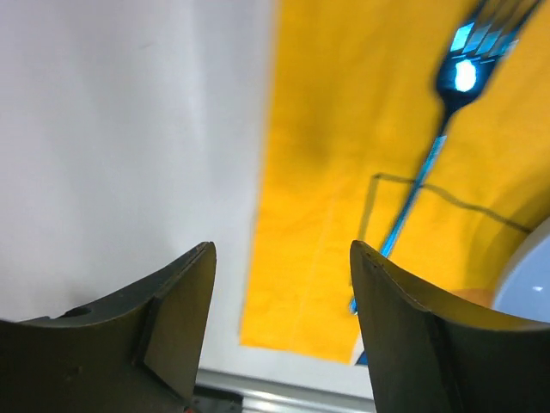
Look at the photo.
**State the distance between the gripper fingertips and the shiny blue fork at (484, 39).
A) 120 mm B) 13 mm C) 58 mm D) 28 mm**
A) 120 mm

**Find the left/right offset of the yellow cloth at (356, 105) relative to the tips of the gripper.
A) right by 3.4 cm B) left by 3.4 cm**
A) right by 3.4 cm

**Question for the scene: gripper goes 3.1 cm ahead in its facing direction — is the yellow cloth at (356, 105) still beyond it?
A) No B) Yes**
B) Yes

